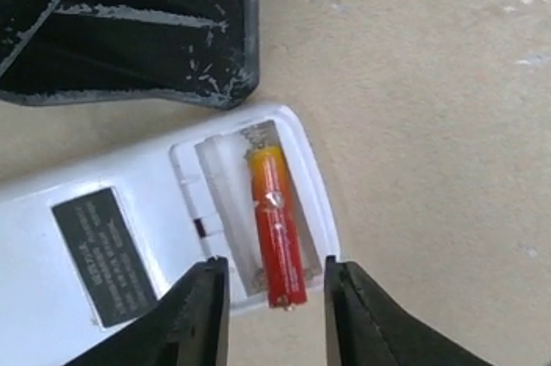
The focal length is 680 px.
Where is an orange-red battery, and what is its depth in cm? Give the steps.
Position in the image: (271, 180)
Endpoints: (267, 145), (288, 307)
Apparent span = √((288 − 267)² + (307 − 145)²) = 163 px
Physical span ≈ 4.2 cm
Distance = focal length × physical span / apparent span = 680 × 4.2 / 163 = 17.5 cm
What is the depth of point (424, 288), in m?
0.20
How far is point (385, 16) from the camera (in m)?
0.19
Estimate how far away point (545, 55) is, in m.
0.19
